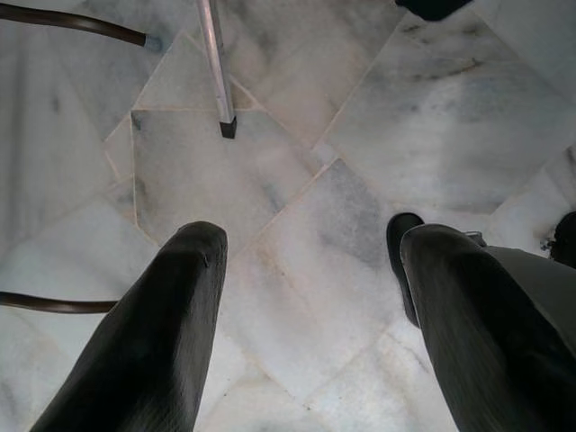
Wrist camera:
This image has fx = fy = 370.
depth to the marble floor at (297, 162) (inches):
24.2
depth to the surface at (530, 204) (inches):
23.0
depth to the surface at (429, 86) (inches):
23.2
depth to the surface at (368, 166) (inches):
23.8
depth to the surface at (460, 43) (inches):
22.9
